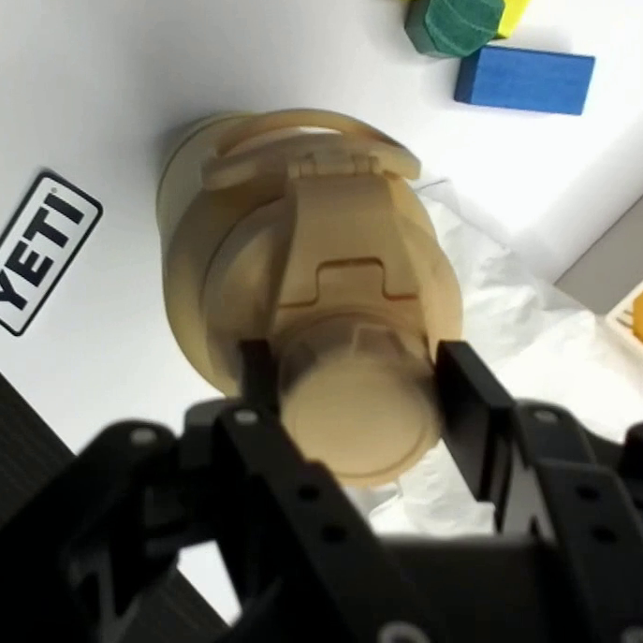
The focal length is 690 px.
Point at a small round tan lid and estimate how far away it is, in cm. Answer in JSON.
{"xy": [356, 374], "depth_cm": 15.7}
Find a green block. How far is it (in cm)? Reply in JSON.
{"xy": [451, 23], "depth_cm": 33.6}
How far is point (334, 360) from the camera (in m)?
0.157
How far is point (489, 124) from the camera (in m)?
0.392
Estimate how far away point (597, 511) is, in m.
0.093
